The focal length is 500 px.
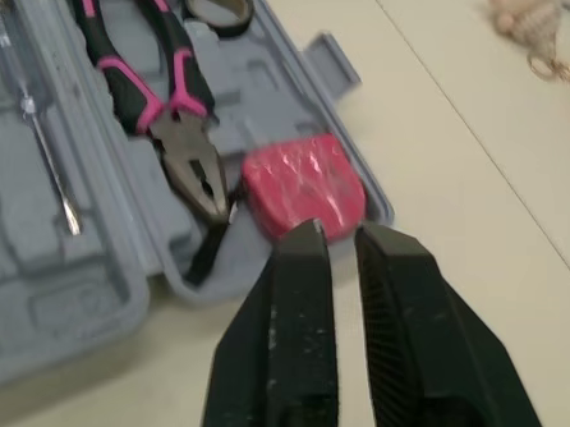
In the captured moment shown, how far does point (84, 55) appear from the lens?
24.7 cm

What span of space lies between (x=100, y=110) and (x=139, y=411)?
5.24 inches

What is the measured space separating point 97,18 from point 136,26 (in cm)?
2.2

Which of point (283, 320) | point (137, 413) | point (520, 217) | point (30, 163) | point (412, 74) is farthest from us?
point (412, 74)

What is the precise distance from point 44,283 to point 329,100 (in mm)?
173

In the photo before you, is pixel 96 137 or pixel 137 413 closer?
pixel 137 413

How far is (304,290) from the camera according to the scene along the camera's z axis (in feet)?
0.23

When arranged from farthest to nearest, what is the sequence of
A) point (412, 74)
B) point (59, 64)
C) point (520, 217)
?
point (412, 74)
point (520, 217)
point (59, 64)

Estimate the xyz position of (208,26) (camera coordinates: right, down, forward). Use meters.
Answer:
(-0.044, -0.109, 0.288)

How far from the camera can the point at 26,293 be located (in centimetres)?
19.3

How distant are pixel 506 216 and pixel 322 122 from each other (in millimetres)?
135

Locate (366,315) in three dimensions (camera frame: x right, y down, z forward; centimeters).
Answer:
(1.5, 1.8, 8.9)

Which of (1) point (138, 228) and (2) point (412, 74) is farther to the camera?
(2) point (412, 74)

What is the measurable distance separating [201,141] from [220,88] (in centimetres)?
3.9

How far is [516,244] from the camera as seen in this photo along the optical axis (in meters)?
0.30

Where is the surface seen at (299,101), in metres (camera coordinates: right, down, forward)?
(0.009, -0.063, 0.280)

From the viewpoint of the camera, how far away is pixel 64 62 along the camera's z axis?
0.24m

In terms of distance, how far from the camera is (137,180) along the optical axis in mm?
224

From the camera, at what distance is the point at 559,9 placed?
1.344ft

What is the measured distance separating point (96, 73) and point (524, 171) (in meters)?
0.28

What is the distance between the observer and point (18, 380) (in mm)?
185

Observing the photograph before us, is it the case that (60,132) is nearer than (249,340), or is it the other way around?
(249,340)

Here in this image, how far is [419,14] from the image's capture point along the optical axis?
15.52 inches
